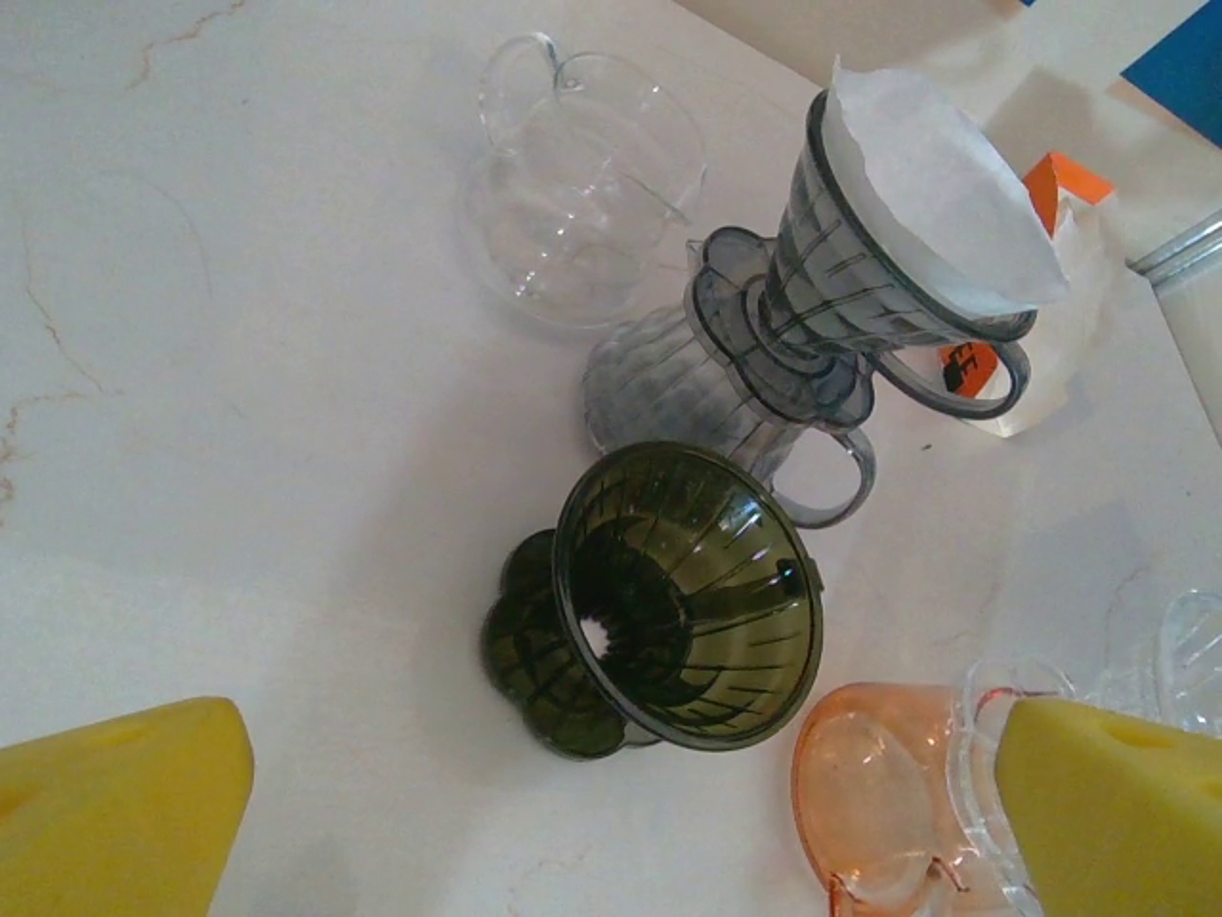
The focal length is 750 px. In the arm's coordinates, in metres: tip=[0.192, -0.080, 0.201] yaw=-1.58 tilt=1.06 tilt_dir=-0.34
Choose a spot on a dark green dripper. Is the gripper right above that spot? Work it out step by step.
Dark green dripper: at (673, 600)
Going straight down, the gripper lands at: (330, 831)
Offset right in the picture ≈ 0.114 m
Offset up in the picture ≈ 0.085 m
Picture right, in the arm's axes = (cos(yaw), sin(yaw)) = (cos(-1.58), sin(-1.58)) = (-0.009, -1.000)
Picture up, in the arm's axes = (-sin(yaw), cos(yaw)) = (1.000, -0.009)
Move = offset right × picture right + offset up × picture up = 0.114 × (-0.009, -1.000) + 0.085 × (1.000, -0.009) = (0.084, -0.115) m
New position = tip + move = (0.192, -0.080) + (0.084, -0.115) = (0.276, -0.195) m
Length of the move = √(0.084² + (-0.115)²) = 0.142 m
Lined up (within 0.02 m)? 0.142 ≥ 0.02, so no
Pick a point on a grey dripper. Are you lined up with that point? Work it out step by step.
Grey dripper: at (841, 268)
Going straight down, the gripper lands at: (330, 831)
Offset right in the picture ≈ 0.098 m
Offset up in the picture ≈ 0.150 m
Picture right, in the arm's axes = (cos(yaw), sin(yaw)) = (cos(-1.58), sin(-1.58)) = (-0.009, -1.000)
Picture up, in the arm's axes = (-sin(yaw), cos(yaw)) = (1.000, -0.009)
Move = offset right × picture right + offset up × picture up = 0.098 × (-0.009, -1.000) + 0.150 × (1.000, -0.009) = (0.149, -0.099) m
New position = tip + move = (0.192, -0.080) + (0.149, -0.099) = (0.341, -0.179) m
Length of the move = √(0.149² + (-0.099)²) = 0.179 m
Lined up (within 0.02 m)? 0.179 ≥ 0.02, so no
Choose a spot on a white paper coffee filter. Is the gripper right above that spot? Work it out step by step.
White paper coffee filter: at (940, 182)
Going straight down, the gripper lands at: (330, 831)
Offset right in the picture ≈ 0.122 m
Offset up in the picture ≈ 0.177 m
Picture right, in the arm's axes = (cos(yaw), sin(yaw)) = (cos(-1.58), sin(-1.58)) = (-0.009, -1.000)
Picture up, in the arm's axes = (-sin(yaw), cos(yaw)) = (1.000, -0.009)
Move = offset right × picture right + offset up × picture up = 0.122 × (-0.009, -1.000) + 0.177 × (1.000, -0.009) = (0.176, -0.124) m
New position = tip + move = (0.192, -0.080) + (0.176, -0.124) = (0.368, -0.204) m
Length of the move = √(0.176² + (-0.124)²) = 0.215 m
Lined up (within 0.02 m)? 0.215 ≥ 0.02, so no
